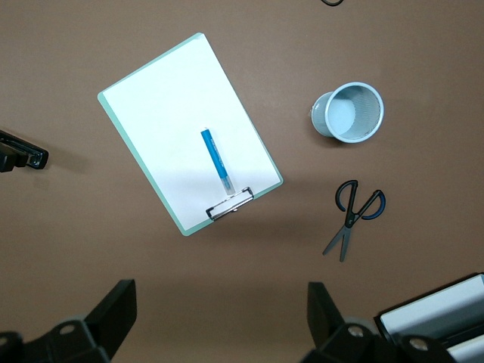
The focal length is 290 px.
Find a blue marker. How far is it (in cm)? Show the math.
Position in the image: (206, 134)
Edges: (204, 130), (231, 193)
Span in the image = √((231 − 204)² + (193 − 130)²) = 69 px
Actual span ≈ 12.7 cm
Depth = focal length × actual span ÷ span in the image = 290 × 12.7 ÷ 69 = 53.4 cm
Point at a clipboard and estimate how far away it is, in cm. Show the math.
Position in the image: (160, 107)
Edges: (148, 63), (236, 209)
Span in the image = √((236 − 148)² + (209 − 63)²) = 170 px
Actual span ≈ 30.7 cm
Depth = focal length × actual span ÷ span in the image = 290 × 30.7 ÷ 170 = 52.4 cm
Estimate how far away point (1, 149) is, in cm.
46.8
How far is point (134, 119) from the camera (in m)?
0.533
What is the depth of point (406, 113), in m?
0.534
